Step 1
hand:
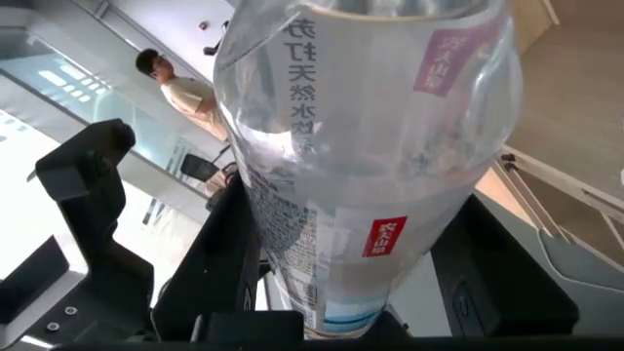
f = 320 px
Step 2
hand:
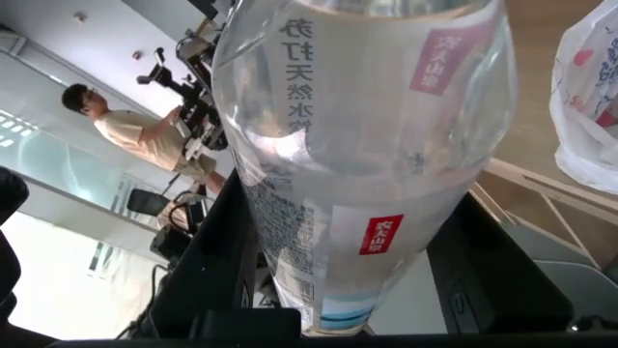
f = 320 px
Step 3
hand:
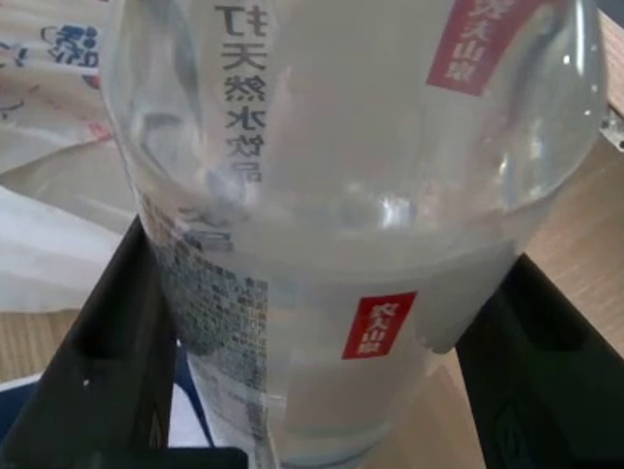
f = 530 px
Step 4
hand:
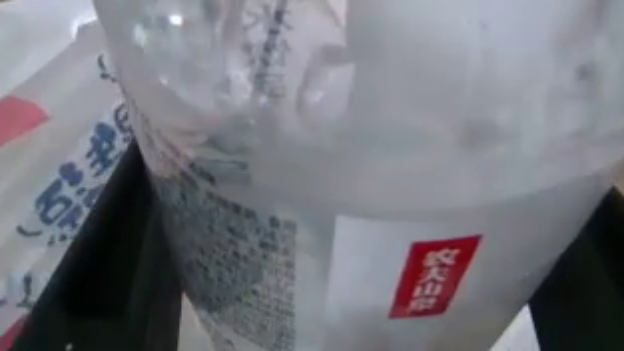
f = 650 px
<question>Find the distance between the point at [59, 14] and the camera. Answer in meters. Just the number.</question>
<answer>0.266</answer>
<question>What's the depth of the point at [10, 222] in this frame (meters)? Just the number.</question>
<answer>0.284</answer>
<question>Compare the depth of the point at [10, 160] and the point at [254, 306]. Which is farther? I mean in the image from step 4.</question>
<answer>point at [10, 160]</answer>
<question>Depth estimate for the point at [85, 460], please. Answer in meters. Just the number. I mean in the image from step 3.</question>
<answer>0.064</answer>
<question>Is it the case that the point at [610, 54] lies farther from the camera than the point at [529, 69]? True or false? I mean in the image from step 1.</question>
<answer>False</answer>
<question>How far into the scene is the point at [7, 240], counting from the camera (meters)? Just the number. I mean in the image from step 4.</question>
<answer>0.282</answer>
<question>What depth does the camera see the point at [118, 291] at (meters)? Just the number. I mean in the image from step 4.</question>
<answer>0.088</answer>
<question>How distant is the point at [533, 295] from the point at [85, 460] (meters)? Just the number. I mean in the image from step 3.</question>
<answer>0.075</answer>
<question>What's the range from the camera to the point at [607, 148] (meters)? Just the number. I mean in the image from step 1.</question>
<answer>0.545</answer>
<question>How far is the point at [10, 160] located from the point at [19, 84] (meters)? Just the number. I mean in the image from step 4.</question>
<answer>0.034</answer>
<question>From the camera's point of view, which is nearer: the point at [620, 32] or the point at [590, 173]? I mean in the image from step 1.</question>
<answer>point at [590, 173]</answer>
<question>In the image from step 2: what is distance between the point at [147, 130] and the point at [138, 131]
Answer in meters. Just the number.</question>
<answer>0.059</answer>
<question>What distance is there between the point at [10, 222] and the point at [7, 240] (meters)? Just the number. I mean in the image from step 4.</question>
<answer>0.008</answer>
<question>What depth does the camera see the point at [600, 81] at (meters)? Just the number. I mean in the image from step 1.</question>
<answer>0.625</answer>
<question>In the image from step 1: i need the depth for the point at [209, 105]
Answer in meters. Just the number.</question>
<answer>2.308</answer>
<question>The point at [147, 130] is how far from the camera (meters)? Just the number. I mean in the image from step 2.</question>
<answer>2.145</answer>
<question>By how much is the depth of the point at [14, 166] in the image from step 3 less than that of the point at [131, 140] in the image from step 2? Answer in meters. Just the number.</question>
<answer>1.840</answer>
